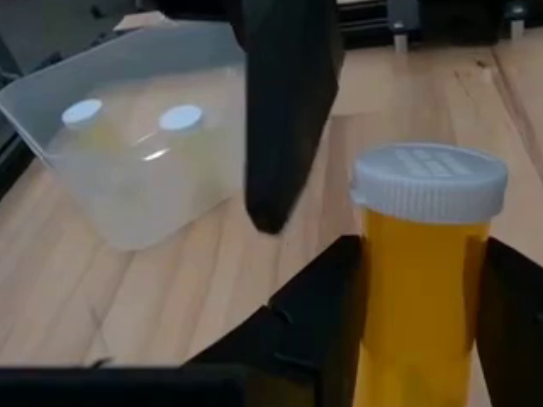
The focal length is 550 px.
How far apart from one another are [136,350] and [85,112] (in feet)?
0.526

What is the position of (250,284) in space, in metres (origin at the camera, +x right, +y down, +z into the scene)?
(-0.010, 0.045, 0.317)

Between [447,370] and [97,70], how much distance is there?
1.268 ft

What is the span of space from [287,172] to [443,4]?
2.11 inches

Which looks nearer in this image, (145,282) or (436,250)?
(436,250)

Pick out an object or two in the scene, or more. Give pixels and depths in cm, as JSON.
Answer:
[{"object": "orange medicine bottle", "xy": [418, 319], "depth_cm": 9.3}]

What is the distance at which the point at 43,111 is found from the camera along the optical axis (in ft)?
1.316

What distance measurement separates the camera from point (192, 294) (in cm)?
32.3

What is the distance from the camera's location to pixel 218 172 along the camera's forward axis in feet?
1.193

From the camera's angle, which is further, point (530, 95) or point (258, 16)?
point (530, 95)

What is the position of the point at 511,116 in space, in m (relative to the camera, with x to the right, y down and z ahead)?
(0.174, -0.063, 0.374)

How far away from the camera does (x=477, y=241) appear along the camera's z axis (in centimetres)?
9.0

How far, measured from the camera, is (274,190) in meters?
0.095

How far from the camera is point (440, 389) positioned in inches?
3.83

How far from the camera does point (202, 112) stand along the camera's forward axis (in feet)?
1.137

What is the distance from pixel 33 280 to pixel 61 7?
3.578 meters

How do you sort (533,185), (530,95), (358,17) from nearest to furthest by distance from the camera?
(533,185), (530,95), (358,17)

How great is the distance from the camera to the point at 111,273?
0.353 metres
